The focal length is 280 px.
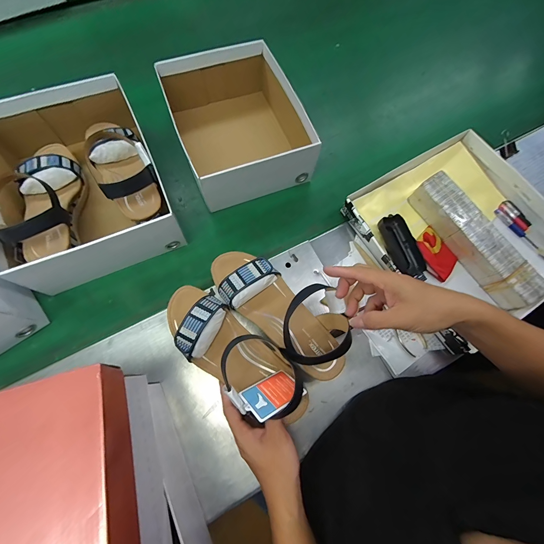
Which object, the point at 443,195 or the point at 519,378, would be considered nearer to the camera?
the point at 519,378

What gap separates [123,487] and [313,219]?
46.6 centimetres

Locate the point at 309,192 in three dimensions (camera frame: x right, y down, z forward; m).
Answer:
(0.076, -0.161, 0.574)

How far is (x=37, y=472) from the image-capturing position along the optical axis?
7.89 inches

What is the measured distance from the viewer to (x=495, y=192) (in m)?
0.567

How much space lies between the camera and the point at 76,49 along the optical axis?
0.748 m

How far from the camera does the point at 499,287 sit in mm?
472

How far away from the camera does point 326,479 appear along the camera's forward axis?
0.329m

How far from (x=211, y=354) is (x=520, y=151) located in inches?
28.68

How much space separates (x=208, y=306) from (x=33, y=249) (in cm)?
26.1

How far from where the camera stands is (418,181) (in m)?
0.564

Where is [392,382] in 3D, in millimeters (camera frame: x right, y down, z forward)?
(180, 165, 421)

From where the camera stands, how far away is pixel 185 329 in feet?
1.272

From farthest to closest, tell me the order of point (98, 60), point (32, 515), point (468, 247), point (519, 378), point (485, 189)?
1. point (98, 60)
2. point (485, 189)
3. point (468, 247)
4. point (519, 378)
5. point (32, 515)

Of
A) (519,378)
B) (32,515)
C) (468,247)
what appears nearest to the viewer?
(32,515)

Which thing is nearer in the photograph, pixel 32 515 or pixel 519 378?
pixel 32 515

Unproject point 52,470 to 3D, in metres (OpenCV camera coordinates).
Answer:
(-0.156, 0.141, 0.201)

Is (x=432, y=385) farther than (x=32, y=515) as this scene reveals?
Yes

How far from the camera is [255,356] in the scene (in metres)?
0.378

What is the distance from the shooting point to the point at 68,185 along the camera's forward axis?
1.593 feet

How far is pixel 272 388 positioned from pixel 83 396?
0.634 ft

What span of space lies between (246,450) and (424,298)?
0.866ft

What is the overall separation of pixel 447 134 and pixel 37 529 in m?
0.886
